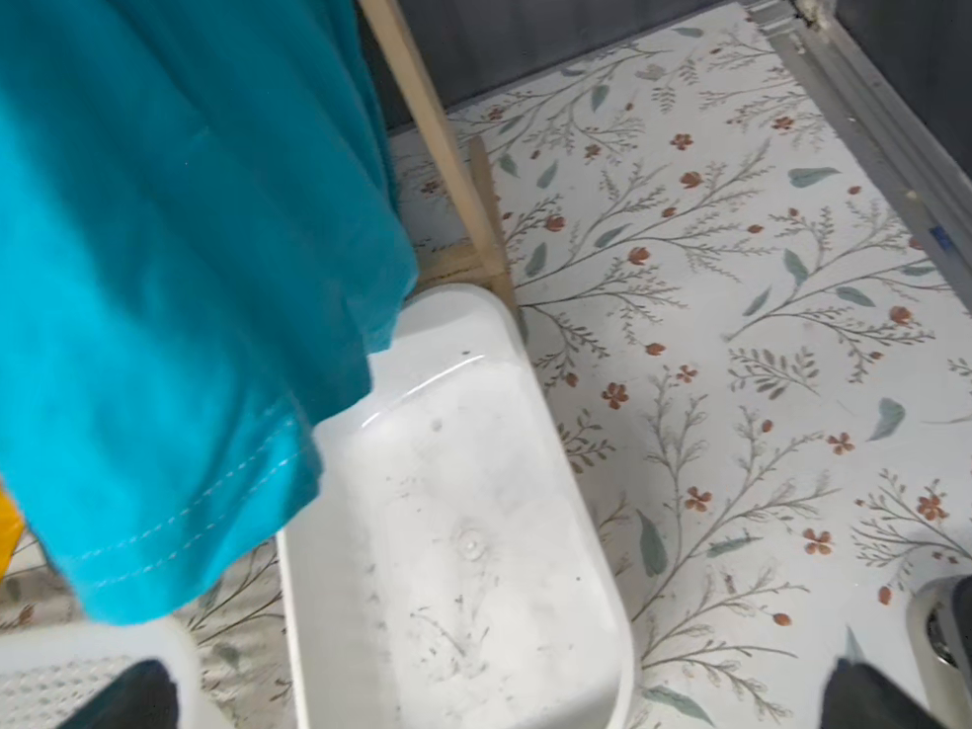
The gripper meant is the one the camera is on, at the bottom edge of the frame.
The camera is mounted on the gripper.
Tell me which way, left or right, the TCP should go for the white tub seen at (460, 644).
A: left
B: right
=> A
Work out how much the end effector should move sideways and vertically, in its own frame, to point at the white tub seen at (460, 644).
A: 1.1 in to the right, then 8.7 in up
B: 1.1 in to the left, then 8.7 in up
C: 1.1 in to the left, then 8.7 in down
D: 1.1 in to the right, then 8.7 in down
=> C
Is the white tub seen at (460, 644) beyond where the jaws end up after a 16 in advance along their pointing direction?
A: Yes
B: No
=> B
